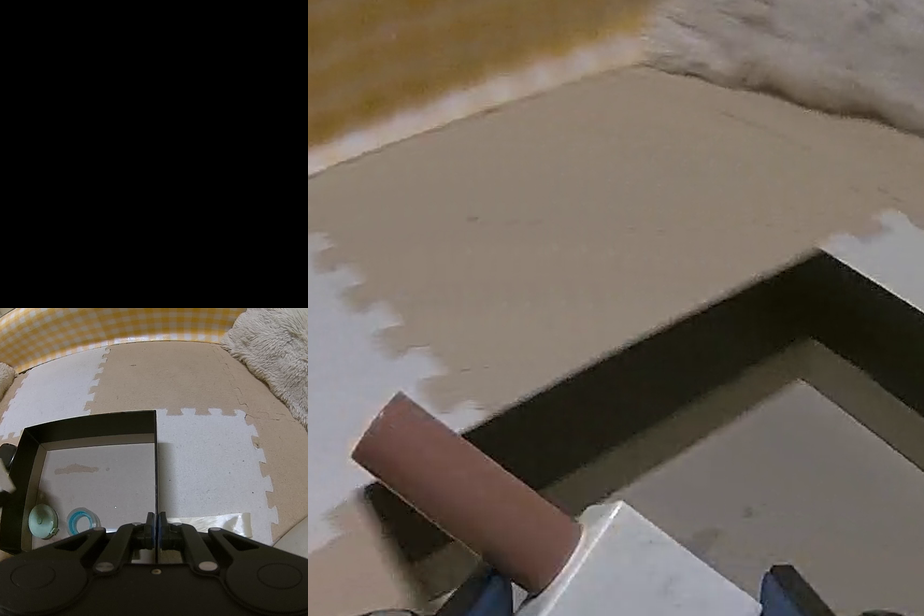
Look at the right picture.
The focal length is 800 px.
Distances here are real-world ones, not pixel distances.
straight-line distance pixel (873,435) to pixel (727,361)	2.9 in.
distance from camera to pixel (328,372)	14.8 in.
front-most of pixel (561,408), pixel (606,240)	Pixel (561,408).
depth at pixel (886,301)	11.5 in.
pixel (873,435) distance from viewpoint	12.7 in.
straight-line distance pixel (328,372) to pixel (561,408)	6.5 in.
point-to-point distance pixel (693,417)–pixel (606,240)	6.3 in.
